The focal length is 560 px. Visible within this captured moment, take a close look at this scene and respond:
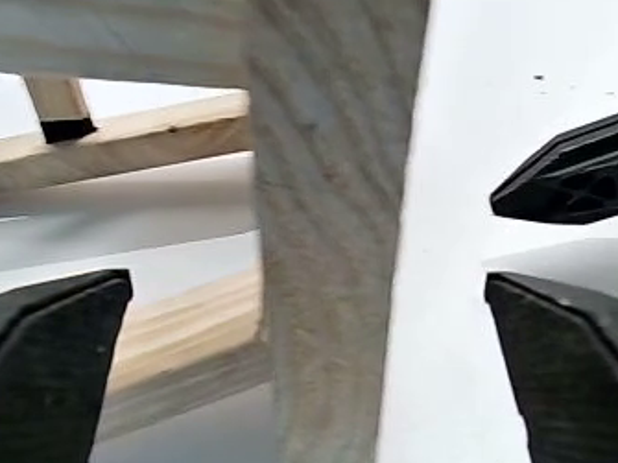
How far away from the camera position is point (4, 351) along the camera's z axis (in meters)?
0.06

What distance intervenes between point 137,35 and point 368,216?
5.0 centimetres

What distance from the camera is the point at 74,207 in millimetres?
293

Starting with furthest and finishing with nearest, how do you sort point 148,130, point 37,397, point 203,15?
1. point 148,130
2. point 203,15
3. point 37,397

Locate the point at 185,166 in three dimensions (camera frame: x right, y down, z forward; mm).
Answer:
(-69, -36, 310)

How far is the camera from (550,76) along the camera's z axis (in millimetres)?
327

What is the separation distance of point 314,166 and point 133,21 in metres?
0.04

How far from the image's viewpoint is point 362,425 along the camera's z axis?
0.427 feet

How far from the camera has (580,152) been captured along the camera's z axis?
0.19 m

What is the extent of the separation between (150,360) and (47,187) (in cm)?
20.5

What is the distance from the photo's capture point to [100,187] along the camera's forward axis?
1.005 ft

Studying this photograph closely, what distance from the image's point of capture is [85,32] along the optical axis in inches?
3.71

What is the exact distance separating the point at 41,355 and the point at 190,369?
8.2 centimetres

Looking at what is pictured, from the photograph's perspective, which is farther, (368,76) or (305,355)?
(305,355)

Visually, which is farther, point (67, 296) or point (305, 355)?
point (305, 355)

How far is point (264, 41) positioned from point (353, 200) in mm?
30

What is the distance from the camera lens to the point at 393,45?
8.0 cm

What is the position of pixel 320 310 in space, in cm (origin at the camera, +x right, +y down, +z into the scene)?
(0.2, 1.6, 11.0)

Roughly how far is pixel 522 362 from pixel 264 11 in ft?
0.21

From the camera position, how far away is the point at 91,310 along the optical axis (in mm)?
84

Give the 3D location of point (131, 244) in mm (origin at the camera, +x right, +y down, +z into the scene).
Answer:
(-83, 6, 260)

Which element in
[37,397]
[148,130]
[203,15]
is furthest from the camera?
[148,130]
